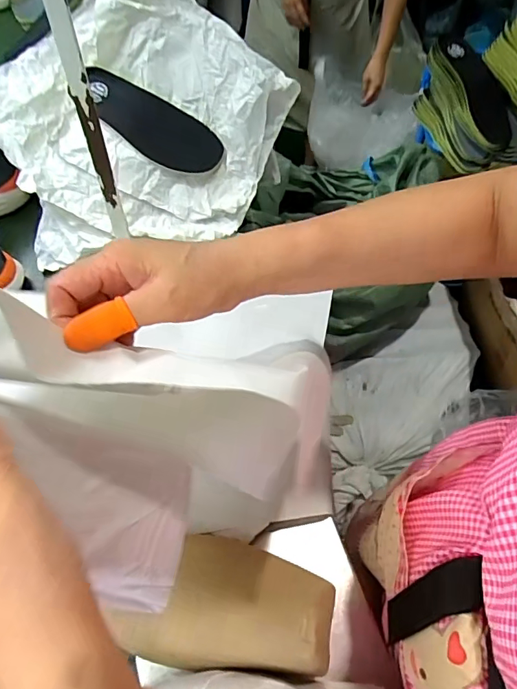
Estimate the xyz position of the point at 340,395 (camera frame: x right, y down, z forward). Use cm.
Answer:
(20.5, 12.8, 114.1)

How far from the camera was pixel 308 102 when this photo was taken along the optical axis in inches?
59.84

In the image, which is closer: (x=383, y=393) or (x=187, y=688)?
(x=187, y=688)

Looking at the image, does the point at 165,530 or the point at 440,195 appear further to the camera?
the point at 440,195

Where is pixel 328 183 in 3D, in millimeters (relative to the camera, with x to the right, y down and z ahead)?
(189, -436, 1235)

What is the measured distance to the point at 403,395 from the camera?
1169 mm

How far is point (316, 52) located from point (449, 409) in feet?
3.860

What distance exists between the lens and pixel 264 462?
412mm

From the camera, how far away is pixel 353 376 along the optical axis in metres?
1.163

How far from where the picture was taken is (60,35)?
455 millimetres

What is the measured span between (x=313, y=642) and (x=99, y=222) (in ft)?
2.091

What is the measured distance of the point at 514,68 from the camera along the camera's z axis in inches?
42.13

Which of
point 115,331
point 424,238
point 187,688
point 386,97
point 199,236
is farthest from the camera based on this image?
point 386,97

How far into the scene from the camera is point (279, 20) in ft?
4.594

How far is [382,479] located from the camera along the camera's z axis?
3.482 ft

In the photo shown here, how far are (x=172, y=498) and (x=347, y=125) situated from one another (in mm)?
1471

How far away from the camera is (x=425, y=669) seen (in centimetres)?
31.6

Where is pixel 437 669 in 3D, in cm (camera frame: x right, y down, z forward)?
(11.9, 21.6, 30.4)

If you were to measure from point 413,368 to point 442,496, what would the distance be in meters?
0.857

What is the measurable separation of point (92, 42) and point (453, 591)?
2.966 ft

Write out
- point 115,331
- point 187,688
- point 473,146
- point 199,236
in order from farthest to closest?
point 473,146 → point 199,236 → point 187,688 → point 115,331

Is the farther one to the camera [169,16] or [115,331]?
[169,16]

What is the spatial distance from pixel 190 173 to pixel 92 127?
219 mm
